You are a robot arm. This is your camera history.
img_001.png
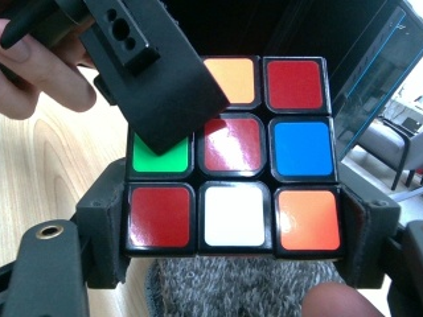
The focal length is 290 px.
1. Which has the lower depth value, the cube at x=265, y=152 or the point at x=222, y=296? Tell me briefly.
Going with the cube at x=265, y=152.
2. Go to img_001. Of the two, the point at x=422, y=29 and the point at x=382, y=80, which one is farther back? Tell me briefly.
That's the point at x=382, y=80.
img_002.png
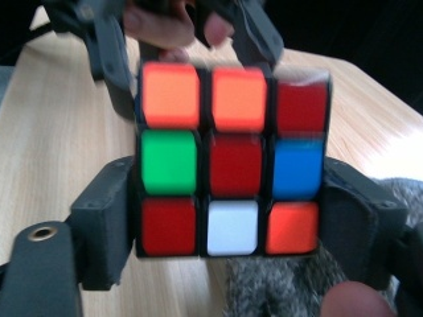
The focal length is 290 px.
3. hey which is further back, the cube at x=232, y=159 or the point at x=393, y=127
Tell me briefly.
The point at x=393, y=127 lies farther out.
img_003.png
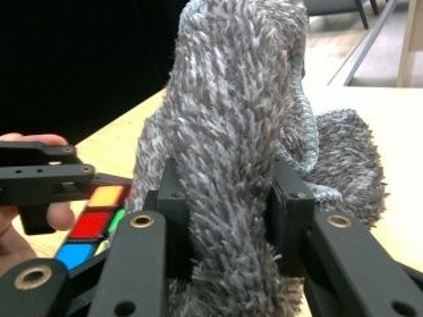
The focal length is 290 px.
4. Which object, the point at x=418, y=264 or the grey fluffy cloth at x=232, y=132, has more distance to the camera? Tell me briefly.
The point at x=418, y=264.
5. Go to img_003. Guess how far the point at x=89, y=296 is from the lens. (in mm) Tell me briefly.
Its depth is about 62 mm.
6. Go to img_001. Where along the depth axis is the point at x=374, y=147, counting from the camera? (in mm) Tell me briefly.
It's about 2784 mm away.
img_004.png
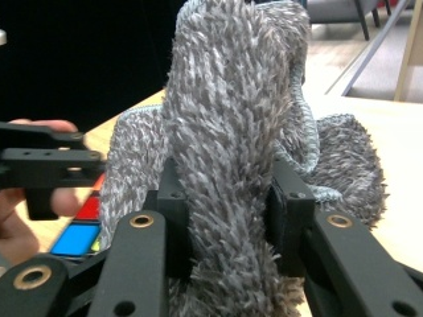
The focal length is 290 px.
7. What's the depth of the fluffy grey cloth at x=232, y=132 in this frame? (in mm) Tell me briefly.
Its depth is about 73 mm.
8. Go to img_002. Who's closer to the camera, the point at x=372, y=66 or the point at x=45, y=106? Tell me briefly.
That would be the point at x=45, y=106.
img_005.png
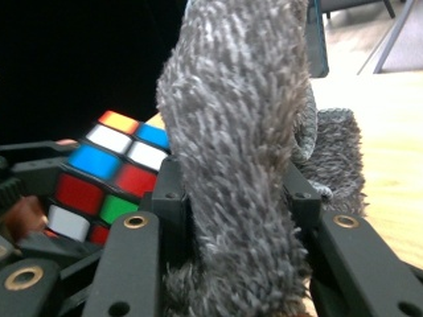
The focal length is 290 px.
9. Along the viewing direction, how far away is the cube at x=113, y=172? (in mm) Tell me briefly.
141 mm or so.
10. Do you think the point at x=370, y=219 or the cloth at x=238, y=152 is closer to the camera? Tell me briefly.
Closer: the cloth at x=238, y=152
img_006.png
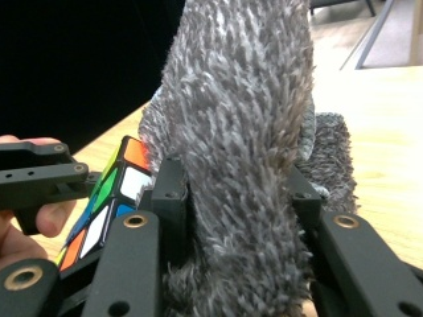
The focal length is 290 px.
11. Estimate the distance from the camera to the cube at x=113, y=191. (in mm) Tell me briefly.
It's roughly 119 mm from the lens.
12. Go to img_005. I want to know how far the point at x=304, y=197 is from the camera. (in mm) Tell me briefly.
It's 73 mm away.
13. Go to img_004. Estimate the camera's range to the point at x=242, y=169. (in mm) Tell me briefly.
Looks like 73 mm.
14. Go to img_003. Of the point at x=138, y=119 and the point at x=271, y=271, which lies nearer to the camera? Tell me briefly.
Closer: the point at x=271, y=271
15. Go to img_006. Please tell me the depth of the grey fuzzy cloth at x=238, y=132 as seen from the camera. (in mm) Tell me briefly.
Looks like 66 mm.
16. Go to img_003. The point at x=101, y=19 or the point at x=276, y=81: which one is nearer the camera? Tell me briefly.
The point at x=276, y=81 is the nearer one.
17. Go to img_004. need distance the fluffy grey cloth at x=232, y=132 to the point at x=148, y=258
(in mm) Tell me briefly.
36 mm
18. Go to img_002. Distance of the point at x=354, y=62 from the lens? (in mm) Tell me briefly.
Looks like 1387 mm.
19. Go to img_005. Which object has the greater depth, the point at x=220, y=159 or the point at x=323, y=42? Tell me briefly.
The point at x=323, y=42 is farther.
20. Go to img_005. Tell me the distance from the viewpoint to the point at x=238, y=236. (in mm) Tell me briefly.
66 mm from the camera.
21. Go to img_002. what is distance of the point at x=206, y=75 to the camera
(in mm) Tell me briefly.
Approximately 76 mm.
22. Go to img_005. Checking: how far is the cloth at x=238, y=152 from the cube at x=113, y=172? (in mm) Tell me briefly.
Around 95 mm, point to point.
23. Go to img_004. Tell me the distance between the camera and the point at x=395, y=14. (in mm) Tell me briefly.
Somewhere near 1414 mm.
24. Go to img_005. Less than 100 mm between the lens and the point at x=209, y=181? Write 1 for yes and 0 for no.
1
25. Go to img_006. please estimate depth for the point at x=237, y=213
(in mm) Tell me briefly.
Looks like 67 mm.
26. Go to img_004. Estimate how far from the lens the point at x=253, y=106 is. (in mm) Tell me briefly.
It's 74 mm away.
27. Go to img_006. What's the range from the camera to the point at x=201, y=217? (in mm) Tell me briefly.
That's 71 mm.
